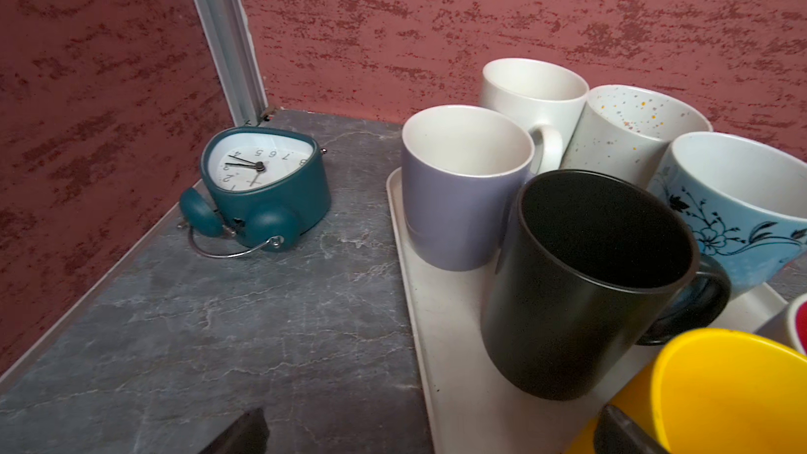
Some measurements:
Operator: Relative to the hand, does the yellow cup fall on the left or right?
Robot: Easy: right.
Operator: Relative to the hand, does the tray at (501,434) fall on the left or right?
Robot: Easy: right.
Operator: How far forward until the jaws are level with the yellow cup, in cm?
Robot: Around 1.0cm to go.
